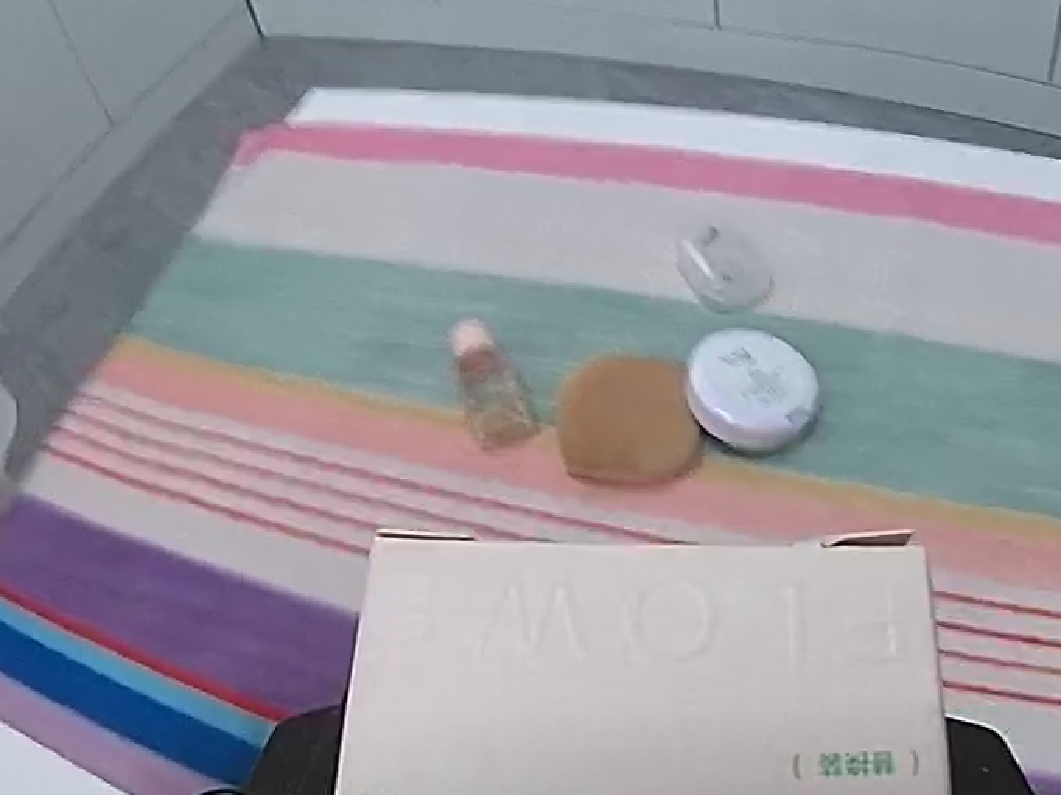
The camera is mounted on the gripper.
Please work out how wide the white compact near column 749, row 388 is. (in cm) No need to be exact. 6 cm
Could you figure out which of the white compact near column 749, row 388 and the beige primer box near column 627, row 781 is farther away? The white compact
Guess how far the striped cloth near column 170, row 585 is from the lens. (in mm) 399 mm
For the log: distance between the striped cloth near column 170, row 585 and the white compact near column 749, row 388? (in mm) 277 mm
